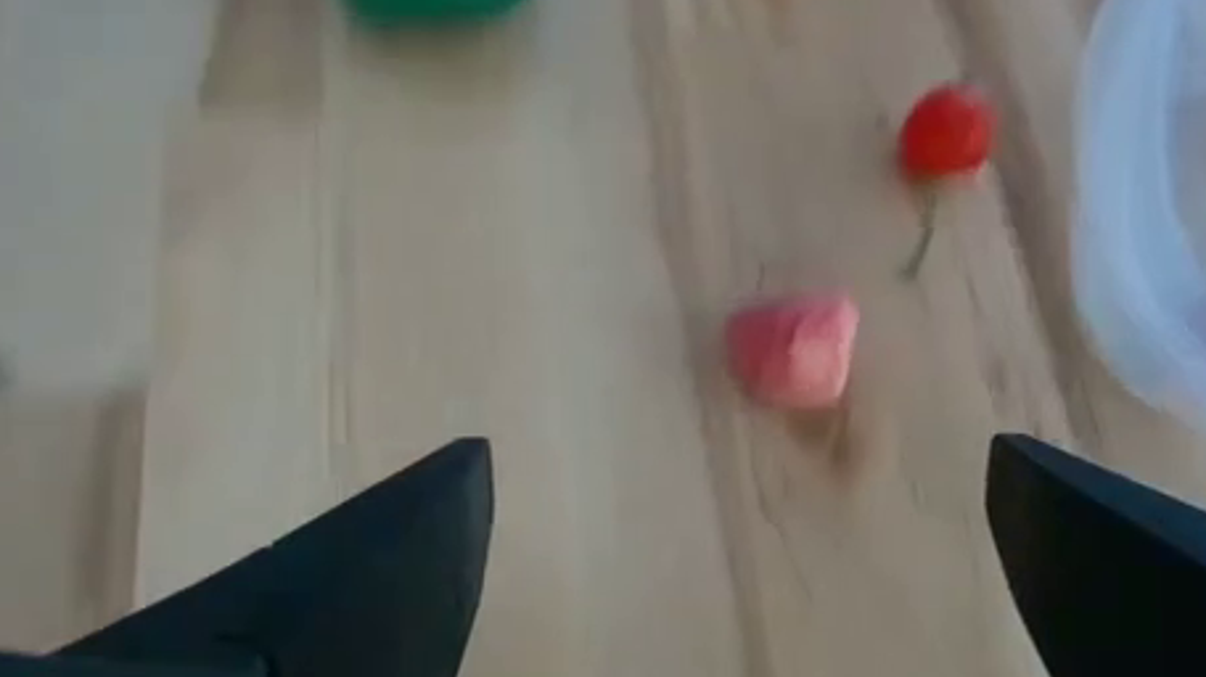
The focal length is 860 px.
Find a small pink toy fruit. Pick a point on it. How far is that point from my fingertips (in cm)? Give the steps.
Where the fingertips would meet: pixel (752, 475), depth: about 10.9 cm
Small pink toy fruit: pixel (792, 334), depth: about 19.8 cm
Forward = object depth - fingertip depth = 19.8 - 10.9 = 8.9 cm
Right of the fingertips: about 1.8 cm
Down from the fingertips: about -1.7 cm
Total distance = sqrt(forward^2 + right^2 + down^2) = sqrt(8.9^2 + 1.8^2 + (-1.7)^2) = 9.2 cm
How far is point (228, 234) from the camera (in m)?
0.210
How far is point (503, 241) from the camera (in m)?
0.218
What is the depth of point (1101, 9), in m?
0.276
